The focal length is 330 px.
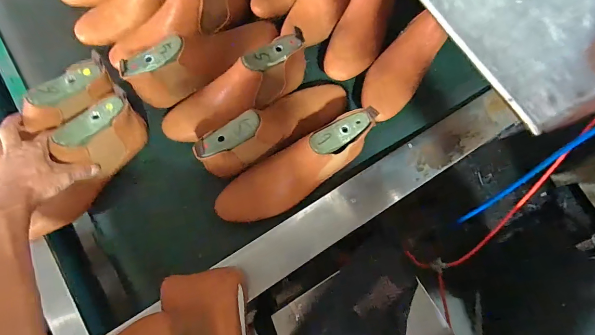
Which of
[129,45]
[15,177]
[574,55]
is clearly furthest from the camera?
[129,45]

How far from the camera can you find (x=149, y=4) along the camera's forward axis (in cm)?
64.3

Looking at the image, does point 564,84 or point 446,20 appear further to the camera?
point 446,20

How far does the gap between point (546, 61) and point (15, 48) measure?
0.901 metres

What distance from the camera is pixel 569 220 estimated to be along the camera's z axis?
1313 mm

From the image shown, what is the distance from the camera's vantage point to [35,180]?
1.430 ft

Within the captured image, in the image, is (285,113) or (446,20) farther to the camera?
(285,113)

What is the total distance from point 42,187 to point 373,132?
1.775 feet

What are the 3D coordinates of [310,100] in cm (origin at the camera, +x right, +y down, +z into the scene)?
(2.5, -12.5, 60.4)

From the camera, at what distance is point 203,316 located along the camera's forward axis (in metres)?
0.479

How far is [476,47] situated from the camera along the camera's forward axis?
0.870 ft

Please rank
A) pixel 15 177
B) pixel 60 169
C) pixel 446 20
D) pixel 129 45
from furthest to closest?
pixel 129 45
pixel 60 169
pixel 15 177
pixel 446 20

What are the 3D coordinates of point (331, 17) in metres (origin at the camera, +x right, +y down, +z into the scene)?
(0.065, -0.291, 0.630)

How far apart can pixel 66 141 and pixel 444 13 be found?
0.538 metres

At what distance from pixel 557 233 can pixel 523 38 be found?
1.457 m

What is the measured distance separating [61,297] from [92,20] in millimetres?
519

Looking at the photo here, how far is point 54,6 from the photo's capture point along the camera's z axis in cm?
74.1

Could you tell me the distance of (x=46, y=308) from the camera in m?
0.515

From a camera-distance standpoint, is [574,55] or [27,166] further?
[27,166]

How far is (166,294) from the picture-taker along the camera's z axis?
0.481 meters

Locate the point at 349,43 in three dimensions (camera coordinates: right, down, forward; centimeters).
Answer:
(9.7, -22.9, 60.4)

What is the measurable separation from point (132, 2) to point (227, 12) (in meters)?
0.185

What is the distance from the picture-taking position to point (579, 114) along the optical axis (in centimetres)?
22.4
